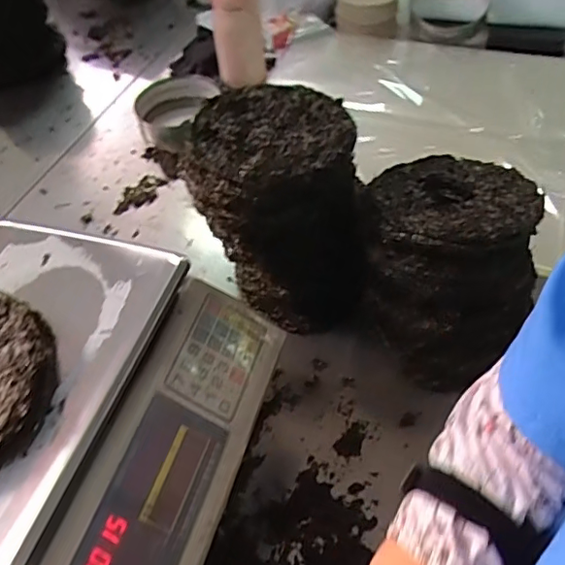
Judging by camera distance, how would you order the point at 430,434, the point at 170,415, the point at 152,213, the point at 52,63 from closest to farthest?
the point at 170,415
the point at 430,434
the point at 152,213
the point at 52,63

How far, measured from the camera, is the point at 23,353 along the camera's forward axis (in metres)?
0.454

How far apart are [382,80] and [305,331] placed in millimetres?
771

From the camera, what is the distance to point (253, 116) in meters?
0.684

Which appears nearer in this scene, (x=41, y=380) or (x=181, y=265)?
(x=41, y=380)

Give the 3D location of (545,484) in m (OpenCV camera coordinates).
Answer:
(0.145, 0.112, 0.303)

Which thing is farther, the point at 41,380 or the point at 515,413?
the point at 41,380

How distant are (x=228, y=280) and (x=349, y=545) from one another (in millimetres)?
450

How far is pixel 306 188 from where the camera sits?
0.625 m

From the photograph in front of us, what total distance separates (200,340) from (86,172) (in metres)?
0.720

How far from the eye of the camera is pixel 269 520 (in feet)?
2.194

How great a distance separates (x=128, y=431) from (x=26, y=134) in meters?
0.999

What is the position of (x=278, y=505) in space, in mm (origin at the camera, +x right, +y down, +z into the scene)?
(-5, 276, 682)

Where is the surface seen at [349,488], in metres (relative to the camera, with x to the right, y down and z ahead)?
(0.084, 0.258, 0.687)

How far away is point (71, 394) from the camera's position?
0.465 m

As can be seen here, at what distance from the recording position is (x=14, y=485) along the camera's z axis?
1.329ft

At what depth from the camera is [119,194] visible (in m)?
1.078

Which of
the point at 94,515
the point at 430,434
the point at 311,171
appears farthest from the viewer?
the point at 430,434

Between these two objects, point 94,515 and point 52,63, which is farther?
point 52,63

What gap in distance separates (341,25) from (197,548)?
4.613ft

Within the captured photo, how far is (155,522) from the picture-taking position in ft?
1.507

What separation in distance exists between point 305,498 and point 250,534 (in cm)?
7.8

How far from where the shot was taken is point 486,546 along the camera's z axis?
293 millimetres
